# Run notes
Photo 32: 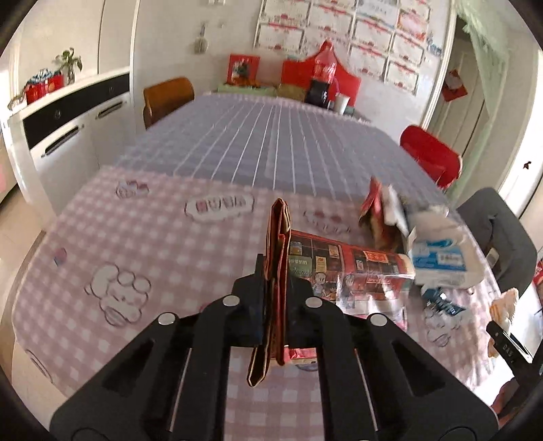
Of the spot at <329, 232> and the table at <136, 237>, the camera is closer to the table at <136, 237>.
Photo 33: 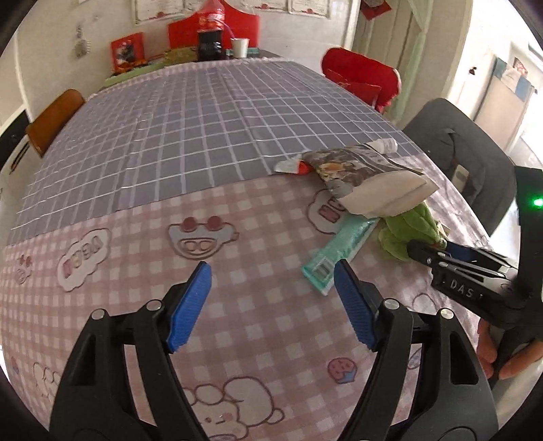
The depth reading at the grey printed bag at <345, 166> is 20.0 cm.
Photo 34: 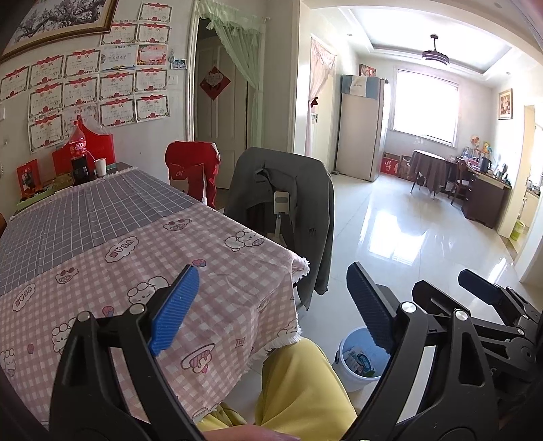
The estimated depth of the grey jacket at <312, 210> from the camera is 76.1 cm.
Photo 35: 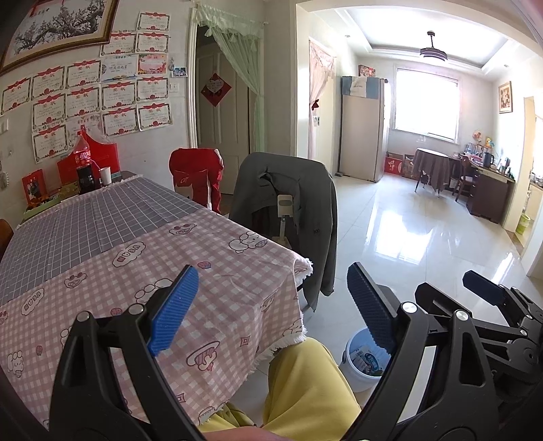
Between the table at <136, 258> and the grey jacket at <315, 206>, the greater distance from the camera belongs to the grey jacket.
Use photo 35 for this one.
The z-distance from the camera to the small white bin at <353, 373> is 51.7 cm.
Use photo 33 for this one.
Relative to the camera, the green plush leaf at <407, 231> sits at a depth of 17.2 cm.
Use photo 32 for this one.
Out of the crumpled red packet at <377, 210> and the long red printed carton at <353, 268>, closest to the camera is the long red printed carton.
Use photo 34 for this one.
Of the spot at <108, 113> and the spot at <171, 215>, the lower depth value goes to the spot at <171, 215>.
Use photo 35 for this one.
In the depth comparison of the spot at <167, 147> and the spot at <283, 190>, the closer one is the spot at <283, 190>.
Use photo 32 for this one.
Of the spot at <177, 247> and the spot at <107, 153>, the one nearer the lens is the spot at <177, 247>.
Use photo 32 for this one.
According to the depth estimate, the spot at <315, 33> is 86.2 cm from the camera.
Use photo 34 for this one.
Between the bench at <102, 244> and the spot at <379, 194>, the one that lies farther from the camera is the spot at <379, 194>.
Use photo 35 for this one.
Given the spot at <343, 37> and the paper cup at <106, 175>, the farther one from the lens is the spot at <343, 37>.
